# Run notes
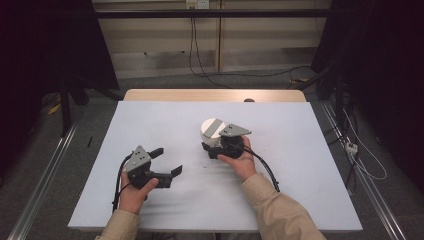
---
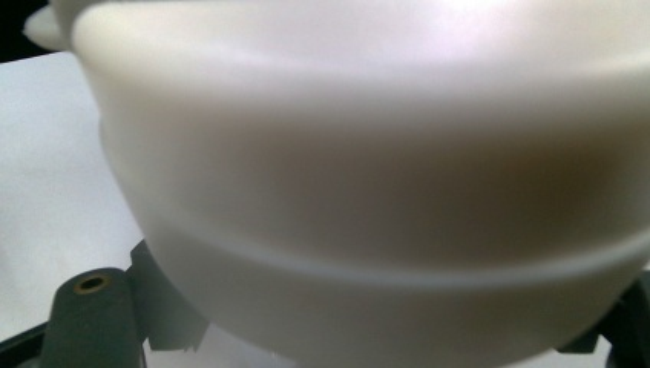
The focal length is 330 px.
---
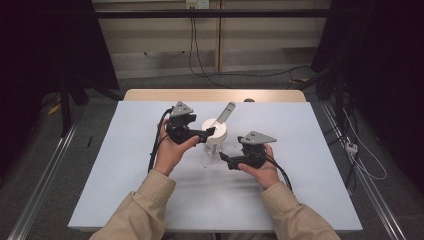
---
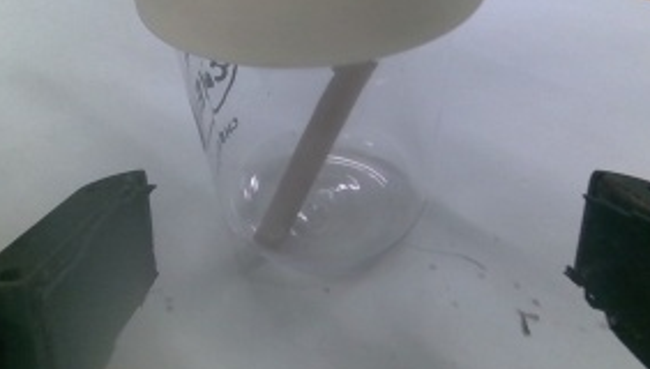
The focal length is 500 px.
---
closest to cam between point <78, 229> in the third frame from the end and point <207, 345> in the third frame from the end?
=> Point <207, 345> in the third frame from the end.
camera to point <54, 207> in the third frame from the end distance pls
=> That's 6.8 in.
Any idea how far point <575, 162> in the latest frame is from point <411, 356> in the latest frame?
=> Straight line: 4.0 in.
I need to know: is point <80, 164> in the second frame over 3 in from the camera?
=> yes
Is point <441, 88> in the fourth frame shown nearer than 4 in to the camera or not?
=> no
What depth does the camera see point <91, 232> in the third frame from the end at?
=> Its depth is about 6.3 in.
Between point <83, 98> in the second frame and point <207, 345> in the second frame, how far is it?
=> Looks like 9.4 in.
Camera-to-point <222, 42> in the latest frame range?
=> It's roughly 3.5 in from the lens.
